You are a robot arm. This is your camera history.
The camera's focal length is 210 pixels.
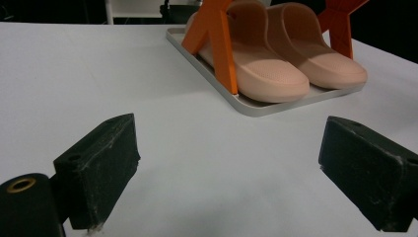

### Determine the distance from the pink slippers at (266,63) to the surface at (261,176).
Approx. 0.134 m

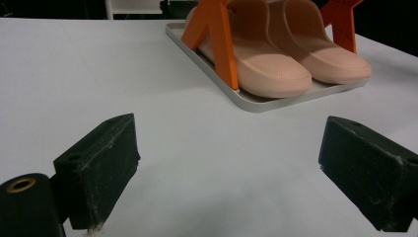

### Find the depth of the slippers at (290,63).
Approx. 0.240 m

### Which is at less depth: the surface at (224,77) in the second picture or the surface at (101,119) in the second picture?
The surface at (101,119) in the second picture

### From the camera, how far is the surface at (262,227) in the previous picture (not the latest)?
Approx. 0.138 m

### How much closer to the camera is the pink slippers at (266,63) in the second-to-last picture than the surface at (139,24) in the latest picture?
0.144 m

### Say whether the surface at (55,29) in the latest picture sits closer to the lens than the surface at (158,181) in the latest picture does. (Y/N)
N

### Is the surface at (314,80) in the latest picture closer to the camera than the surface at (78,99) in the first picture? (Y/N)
N

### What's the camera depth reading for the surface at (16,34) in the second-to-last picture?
Approx. 0.302 m

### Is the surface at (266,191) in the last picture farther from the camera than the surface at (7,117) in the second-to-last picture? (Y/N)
N

